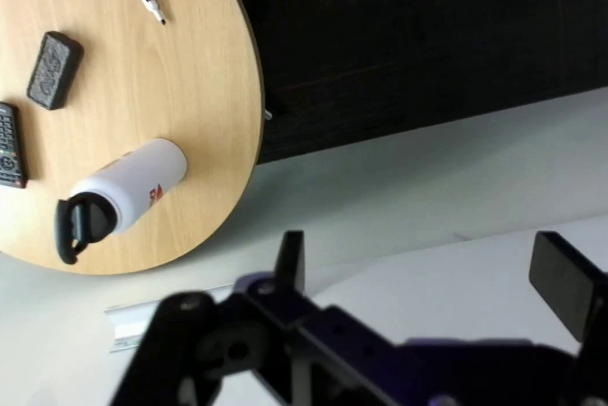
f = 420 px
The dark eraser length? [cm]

That's around 12.8 cm.

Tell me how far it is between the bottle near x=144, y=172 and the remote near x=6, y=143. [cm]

I get 31.1 cm.

